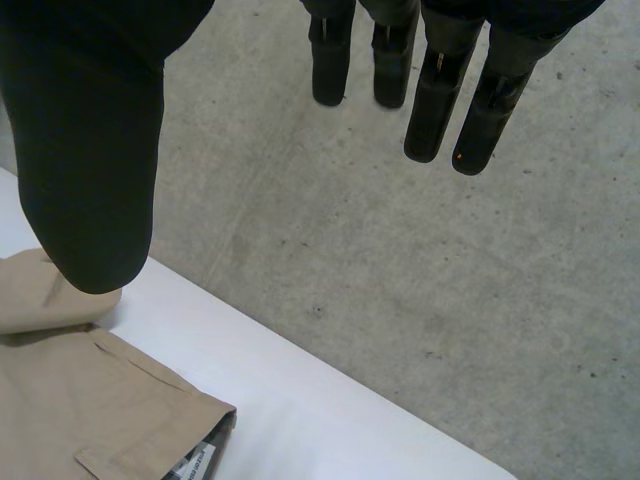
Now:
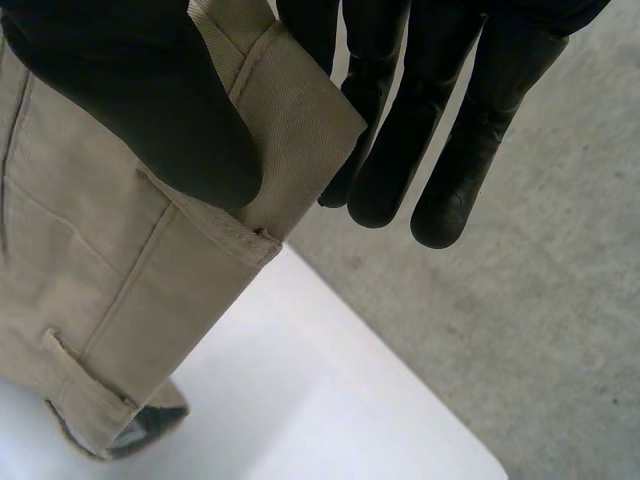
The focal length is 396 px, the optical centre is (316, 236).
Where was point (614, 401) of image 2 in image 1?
[592, 375]
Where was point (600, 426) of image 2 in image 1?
[588, 404]
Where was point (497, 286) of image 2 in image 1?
[458, 297]
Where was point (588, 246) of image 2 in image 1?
[523, 238]
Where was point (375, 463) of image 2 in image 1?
out of view
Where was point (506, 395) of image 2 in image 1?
[498, 403]
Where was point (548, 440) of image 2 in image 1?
[549, 435]
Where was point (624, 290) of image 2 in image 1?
[564, 269]
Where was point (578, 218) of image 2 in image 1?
[507, 216]
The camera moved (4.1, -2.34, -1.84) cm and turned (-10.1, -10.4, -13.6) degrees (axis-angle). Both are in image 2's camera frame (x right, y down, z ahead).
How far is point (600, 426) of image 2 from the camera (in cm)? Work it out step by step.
Match in image 1: (588, 404)
Lens distortion: small
Corrected for the turn = (588, 404) rotated by (10.1, 10.4, 13.6) degrees = (637, 415)
Disparity in x = 637 − 600 = 37 px
Pixels from centre = 637 − 316 = 321 px
Depth = (focal length × move right − pixels from centre × move ahead) ÷ disparity = (396 × 4.1 − 321 × (-1.84)) ÷ 37 = (1623.6 − (-590.64)) ÷ 37 = 2214.24 ÷ 37 = 59.8 cm
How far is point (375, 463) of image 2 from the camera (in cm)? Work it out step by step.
Match in image 1: out of view, so can't triangulate
Depth ≈ 48.1 cm
